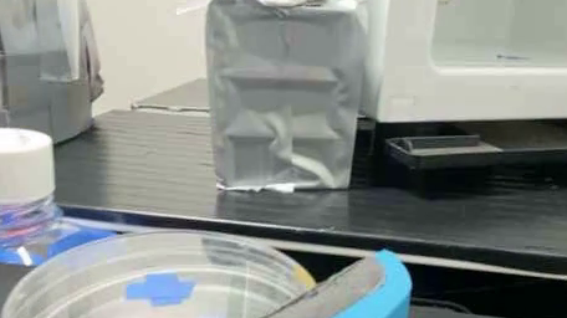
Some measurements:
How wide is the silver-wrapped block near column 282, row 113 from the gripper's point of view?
About 9.2 centimetres

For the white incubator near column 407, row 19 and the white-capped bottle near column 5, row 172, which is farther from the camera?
The white incubator

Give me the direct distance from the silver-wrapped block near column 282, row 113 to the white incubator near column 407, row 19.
About 9.6 centimetres

